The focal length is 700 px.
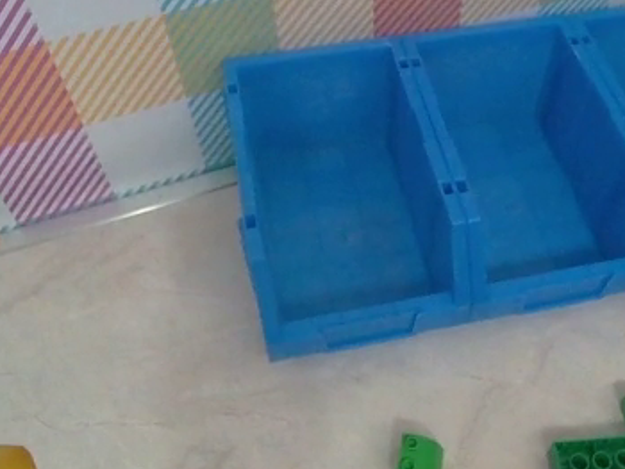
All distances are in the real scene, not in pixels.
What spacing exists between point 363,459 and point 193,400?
0.14 m

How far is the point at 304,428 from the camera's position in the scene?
52.2cm

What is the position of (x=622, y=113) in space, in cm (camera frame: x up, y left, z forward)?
(9.6, -24.6, 53.2)

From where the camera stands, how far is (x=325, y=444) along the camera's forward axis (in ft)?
1.69

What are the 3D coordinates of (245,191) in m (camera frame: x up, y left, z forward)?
(0.031, 0.047, 0.509)

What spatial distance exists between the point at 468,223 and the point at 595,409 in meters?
0.18

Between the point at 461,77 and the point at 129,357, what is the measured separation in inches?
14.72

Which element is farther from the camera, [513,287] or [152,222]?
[152,222]

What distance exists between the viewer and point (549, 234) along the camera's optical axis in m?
0.60

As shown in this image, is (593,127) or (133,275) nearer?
(593,127)

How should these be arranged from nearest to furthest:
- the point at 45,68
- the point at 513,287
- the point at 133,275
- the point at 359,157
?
the point at 513,287, the point at 45,68, the point at 133,275, the point at 359,157

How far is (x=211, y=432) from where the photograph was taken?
0.53 meters

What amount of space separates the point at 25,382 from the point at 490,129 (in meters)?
0.46

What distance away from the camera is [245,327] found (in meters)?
0.57

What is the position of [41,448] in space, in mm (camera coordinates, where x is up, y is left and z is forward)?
(-154, 194, 529)

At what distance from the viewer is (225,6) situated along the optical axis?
55.9 centimetres

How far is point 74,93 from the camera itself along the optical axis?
57.8 cm

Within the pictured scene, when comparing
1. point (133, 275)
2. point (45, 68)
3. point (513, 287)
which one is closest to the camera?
point (513, 287)

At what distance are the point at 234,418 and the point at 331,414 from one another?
0.234 ft

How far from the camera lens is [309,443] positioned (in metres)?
0.52

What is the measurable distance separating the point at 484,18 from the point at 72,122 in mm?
385

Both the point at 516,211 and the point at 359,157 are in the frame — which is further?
the point at 359,157

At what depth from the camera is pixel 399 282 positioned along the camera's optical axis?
0.58 meters
